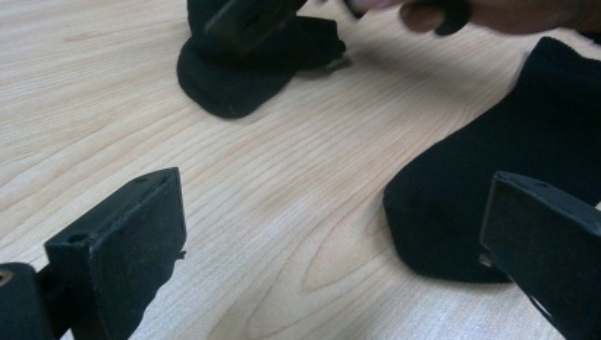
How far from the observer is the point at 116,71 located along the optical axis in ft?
0.658

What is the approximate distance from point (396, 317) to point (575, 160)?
0.158 meters

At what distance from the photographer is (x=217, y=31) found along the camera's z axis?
16.9 cm

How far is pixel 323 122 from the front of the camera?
0.192 meters

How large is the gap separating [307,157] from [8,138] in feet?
0.491

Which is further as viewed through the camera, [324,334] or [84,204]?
[84,204]

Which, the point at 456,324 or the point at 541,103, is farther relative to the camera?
the point at 541,103

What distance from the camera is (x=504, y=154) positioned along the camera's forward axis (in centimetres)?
18.8

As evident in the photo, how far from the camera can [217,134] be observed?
0.176 meters

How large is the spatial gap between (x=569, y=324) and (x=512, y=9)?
0.196m

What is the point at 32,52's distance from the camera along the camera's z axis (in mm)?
203

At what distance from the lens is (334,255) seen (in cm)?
13.8

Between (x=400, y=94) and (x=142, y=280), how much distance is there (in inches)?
7.73

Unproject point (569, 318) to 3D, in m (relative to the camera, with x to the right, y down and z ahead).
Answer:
(0.055, 0.031, 0.064)

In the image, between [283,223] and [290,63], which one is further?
[290,63]

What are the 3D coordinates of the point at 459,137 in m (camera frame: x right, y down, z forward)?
(0.099, -0.020, 0.196)

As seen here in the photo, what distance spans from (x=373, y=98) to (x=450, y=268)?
0.119 m

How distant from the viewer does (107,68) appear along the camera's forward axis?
7.91 inches

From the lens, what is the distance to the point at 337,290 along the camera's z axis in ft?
0.423

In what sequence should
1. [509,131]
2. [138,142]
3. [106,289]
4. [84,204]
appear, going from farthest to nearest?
[509,131], [138,142], [84,204], [106,289]

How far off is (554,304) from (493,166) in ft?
0.427

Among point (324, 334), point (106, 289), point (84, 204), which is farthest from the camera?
point (84, 204)

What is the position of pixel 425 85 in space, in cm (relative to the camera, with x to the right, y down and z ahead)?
(9.1, -6.1, 22.9)
